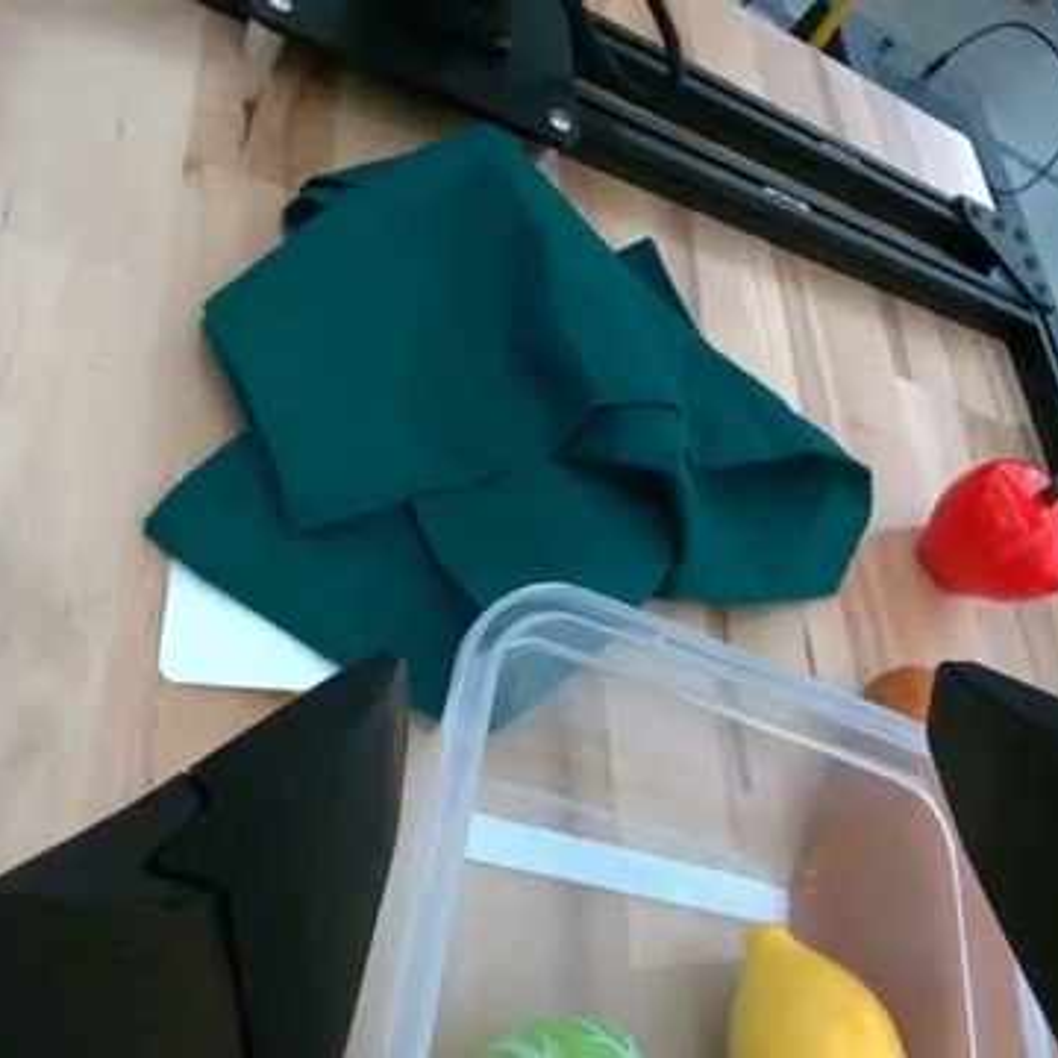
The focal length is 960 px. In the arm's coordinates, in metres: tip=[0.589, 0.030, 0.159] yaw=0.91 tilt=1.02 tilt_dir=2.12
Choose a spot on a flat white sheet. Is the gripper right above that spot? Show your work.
Flat white sheet: at (245, 636)
Where the gripper would land: (298, 925)
Offset right in the image ≈ -0.025 m
Offset up in the image ≈ 0.064 m
Image right, in the arm's axes = (cos(yaw), sin(yaw)) = (cos(0.91), sin(0.91)) = (0.614, 0.790)
Image up, in the arm's axes = (-sin(yaw), cos(yaw)) = (-0.790, 0.614)
Move = offset right * image right + offset up * image up = -0.025 * (0.614, 0.790) + 0.064 * (-0.790, 0.614) = (-0.066, 0.020) m
Target = tip + move = (0.589, 0.030) + (-0.066, 0.020) = (0.523, 0.050) m
Distance to move = sqrt((-0.066)^2 + 0.020^2) = 0.069 m
Lined up (within 0.02 m)? 0.069 >= 0.02, so no
